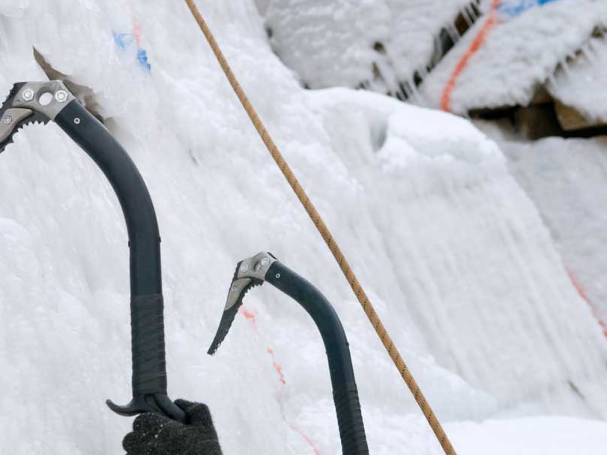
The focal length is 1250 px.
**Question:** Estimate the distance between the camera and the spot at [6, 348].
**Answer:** Approximately 1.41 m.

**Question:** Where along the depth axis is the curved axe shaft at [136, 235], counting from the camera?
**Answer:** Approximately 1.39 m.

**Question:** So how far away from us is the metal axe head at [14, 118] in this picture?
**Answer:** Approximately 1.41 m.

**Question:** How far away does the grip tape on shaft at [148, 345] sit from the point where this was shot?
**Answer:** Approximately 1.36 m.

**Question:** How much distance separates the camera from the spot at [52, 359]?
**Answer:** Approximately 1.49 m.

